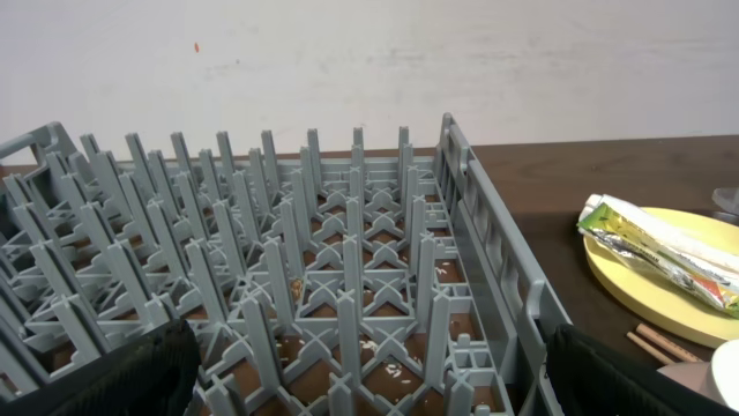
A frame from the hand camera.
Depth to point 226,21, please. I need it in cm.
Around 50.8 cm
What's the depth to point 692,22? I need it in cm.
Around 54.6 cm
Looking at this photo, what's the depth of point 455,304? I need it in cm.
Around 31.1 cm
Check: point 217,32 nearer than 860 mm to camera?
Yes
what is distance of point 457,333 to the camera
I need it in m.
Around 0.299 m
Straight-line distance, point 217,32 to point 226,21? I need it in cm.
Around 2.1 cm
